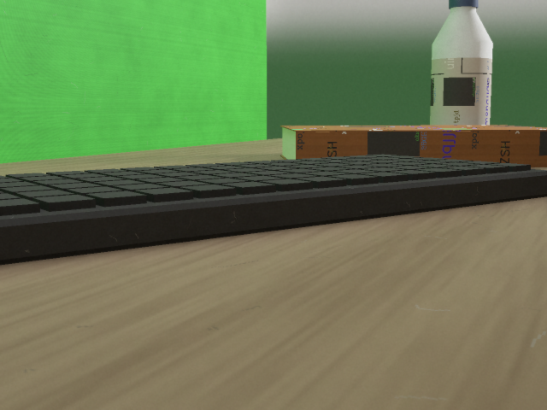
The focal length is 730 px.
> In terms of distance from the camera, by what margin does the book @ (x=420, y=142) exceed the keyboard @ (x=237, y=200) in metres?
~0.300m
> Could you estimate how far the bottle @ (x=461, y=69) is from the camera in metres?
~0.743m
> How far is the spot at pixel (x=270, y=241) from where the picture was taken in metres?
~0.261m
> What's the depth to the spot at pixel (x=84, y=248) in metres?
~0.235m
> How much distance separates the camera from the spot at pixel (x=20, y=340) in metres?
~0.150m
